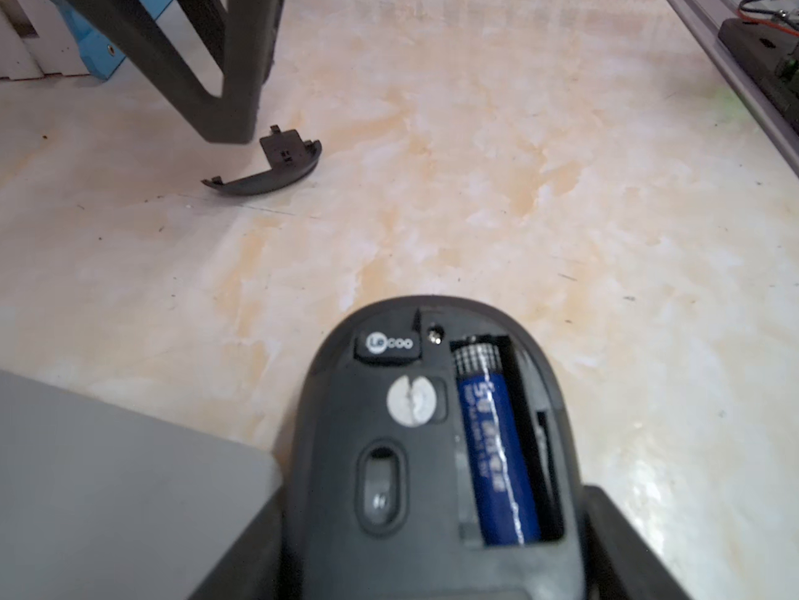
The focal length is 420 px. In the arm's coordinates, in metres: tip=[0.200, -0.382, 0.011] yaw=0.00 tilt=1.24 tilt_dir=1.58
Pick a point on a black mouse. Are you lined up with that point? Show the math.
Black mouse: at (381, 565)
Spot straight below the gripper: (436, 513)
Offset right in the picture ≈ -0.008 m
Offset up in the picture ≈ -0.014 m
Picture right, in the arm's axes = (cos(yaw), sin(yaw)) = (cos(0.00), sin(0.00)) = (1.000, 0.000)
Picture up, in the arm's axes = (-sin(yaw), cos(yaw)) = (0.000, 1.000)
Move = offset right × picture right + offset up × picture up = -0.008 × (1.000, 0.000) + (-0.014) × (0.000, 1.000) = (-0.008, -0.014) m
Target = tip + move = (0.200, -0.382) + (-0.008, -0.014) = (0.192, -0.396) m
Length of the move = √((-0.008)² + (-0.014)²) = 0.016 m
Lined up (within 0.02 m)? 0.016 < 0.02, so yes
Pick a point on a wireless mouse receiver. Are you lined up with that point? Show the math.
Wireless mouse receiver: at (391, 344)
Spot straight below the gripper: (436, 513)
Offset right in the picture ≈ -0.008 m
Offset up in the picture ≈ 0.023 m
Picture right, in the arm's axes = (cos(yaw), sin(yaw)) = (cos(0.00), sin(0.00)) = (1.000, 0.000)
Picture up, in the arm's axes = (-sin(yaw), cos(yaw)) = (0.000, 1.000)
Move = offset right × picture right + offset up × picture up = -0.008 × (1.000, 0.000) + 0.023 × (0.000, 1.000) = (-0.008, 0.023) m
Target = tip + move = (0.200, -0.382) + (-0.008, 0.023) = (0.192, -0.359) m
Length of the move = √((-0.008)² + 0.023²) = 0.024 m
Lined up (within 0.02 m)? 0.024 ≥ 0.02, so no
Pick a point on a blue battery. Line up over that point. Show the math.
Blue battery: at (497, 456)
Spot straight below the gripper: (436, 513)
Offset right in the picture ≈ 0.013 m
Offset up in the picture ≈ 0.002 m
Picture right, in the arm's axes = (cos(yaw), sin(yaw)) = (cos(0.00), sin(0.00)) = (1.000, 0.000)
Picture up, in the arm's axes = (-sin(yaw), cos(yaw)) = (0.000, 1.000)
Move = offset right × picture right + offset up × picture up = 0.013 × (1.000, 0.000) + 0.002 × (0.000, 1.000) = (0.013, 0.002) m
Target = tip + move = (0.200, -0.382) + (0.013, 0.002) = (0.213, -0.380) m
Length of the move = √(0.013² + 0.002²) = 0.013 m
Lined up before moving (within 0.02 m)? 0.013 < 0.02, so yes
